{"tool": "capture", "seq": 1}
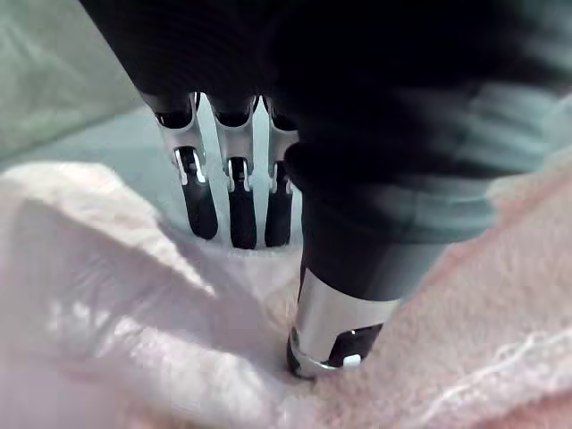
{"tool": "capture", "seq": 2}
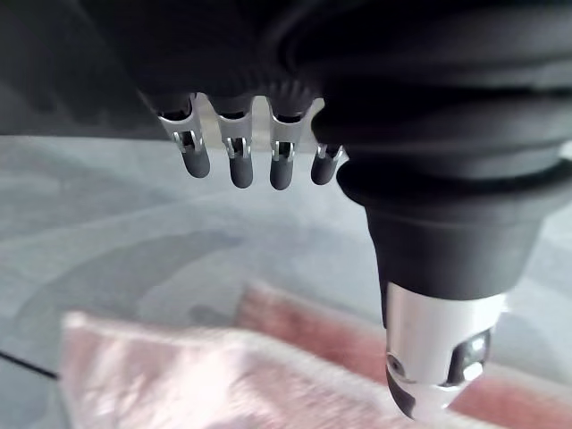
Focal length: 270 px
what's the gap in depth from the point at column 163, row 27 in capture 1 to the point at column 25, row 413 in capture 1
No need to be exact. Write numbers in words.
two inches
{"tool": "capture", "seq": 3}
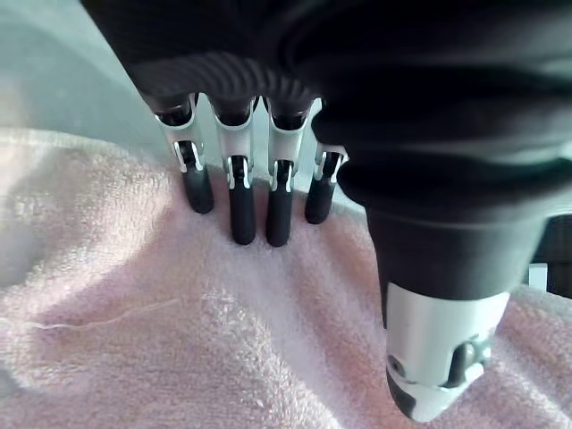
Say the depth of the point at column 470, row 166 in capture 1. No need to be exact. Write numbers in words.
two inches
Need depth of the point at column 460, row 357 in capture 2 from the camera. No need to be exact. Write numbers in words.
three inches
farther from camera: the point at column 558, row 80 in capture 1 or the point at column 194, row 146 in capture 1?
the point at column 194, row 146 in capture 1
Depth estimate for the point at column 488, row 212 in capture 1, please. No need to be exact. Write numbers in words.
two inches
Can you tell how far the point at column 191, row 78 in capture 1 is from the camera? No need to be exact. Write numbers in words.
three inches
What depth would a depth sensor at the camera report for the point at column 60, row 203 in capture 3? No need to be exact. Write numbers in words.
five inches
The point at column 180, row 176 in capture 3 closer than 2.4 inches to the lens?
no
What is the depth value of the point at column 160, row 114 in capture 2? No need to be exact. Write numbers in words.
four inches
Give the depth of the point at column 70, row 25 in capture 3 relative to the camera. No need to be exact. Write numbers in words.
six inches
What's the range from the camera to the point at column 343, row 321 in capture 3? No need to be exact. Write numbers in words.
five inches
